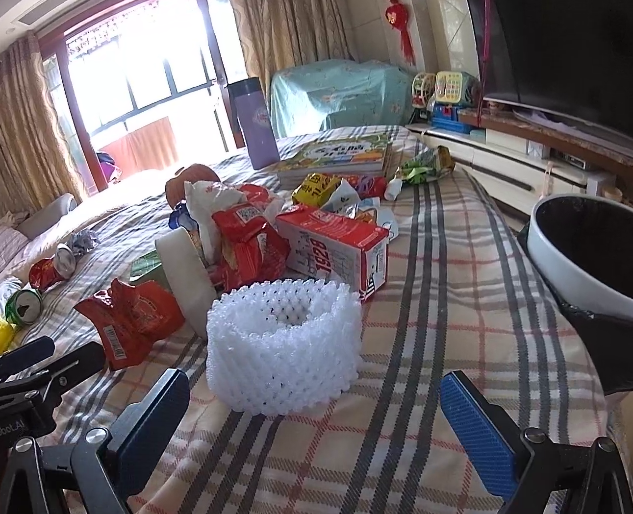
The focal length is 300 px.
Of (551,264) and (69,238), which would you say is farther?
(69,238)

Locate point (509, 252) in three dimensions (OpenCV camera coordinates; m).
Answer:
(0.159, -0.007, 0.212)

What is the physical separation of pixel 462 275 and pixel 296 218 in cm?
13.6

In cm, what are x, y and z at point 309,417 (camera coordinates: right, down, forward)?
(-0.4, 8.3, 14.2)

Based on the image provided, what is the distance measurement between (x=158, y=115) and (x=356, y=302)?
4.148 metres

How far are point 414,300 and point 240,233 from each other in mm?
132

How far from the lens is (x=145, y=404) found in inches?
2.90

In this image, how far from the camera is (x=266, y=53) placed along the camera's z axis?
6.759 feet

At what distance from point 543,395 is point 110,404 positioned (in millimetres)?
287

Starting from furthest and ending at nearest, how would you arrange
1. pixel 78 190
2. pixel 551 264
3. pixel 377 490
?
1. pixel 78 190
2. pixel 551 264
3. pixel 377 490

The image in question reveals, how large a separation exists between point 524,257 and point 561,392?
0.397ft

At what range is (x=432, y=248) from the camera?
0.248 meters

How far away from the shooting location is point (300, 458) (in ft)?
0.399

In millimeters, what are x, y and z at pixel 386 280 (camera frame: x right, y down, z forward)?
(54, 17, 228)

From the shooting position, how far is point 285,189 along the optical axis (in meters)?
0.455

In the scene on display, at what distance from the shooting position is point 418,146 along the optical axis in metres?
0.517

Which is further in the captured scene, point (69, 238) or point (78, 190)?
point (78, 190)

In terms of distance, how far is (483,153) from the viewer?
1.181m

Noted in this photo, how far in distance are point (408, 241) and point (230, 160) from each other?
0.609m

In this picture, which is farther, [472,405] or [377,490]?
[377,490]

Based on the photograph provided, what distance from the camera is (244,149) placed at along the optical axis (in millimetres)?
801

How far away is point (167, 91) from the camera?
3132 mm

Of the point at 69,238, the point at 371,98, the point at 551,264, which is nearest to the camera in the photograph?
the point at 551,264
